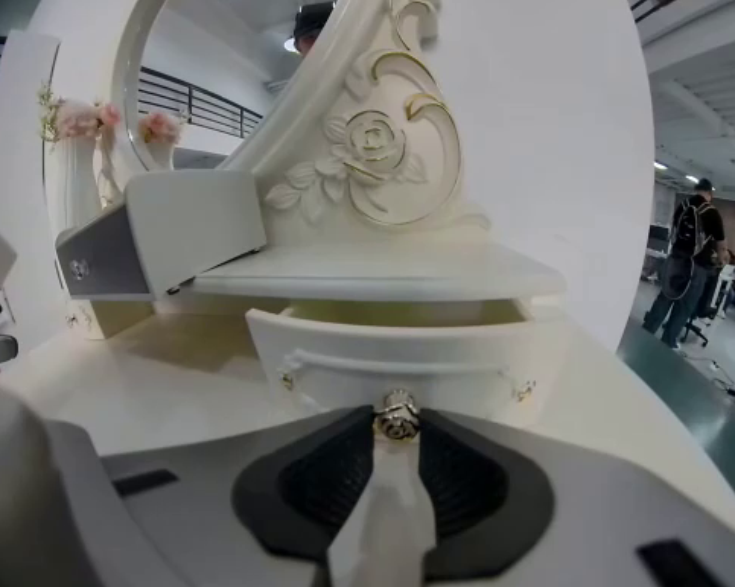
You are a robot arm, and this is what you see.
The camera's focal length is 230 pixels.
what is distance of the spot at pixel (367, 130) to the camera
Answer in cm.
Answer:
Around 19.0 centimeters.
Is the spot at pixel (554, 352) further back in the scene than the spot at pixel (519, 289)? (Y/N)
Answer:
Y.
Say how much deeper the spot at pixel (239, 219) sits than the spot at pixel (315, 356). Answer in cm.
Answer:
Around 9.6 centimeters.
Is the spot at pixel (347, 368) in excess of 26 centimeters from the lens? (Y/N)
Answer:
N.
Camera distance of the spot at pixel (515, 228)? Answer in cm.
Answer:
Around 20.7 centimeters.
